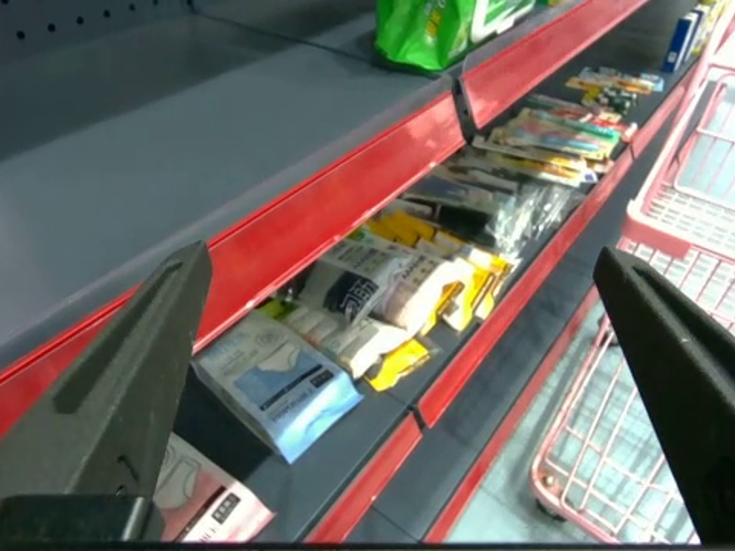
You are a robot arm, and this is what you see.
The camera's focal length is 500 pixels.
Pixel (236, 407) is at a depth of 61.4 cm.
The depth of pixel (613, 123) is 115.6 cm.
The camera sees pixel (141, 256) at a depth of 22.7 cm.
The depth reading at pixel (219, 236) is 24.5 cm.
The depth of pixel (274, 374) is 63.3 cm.
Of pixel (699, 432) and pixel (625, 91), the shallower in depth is pixel (699, 432).
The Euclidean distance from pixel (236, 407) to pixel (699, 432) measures 58.6 cm.
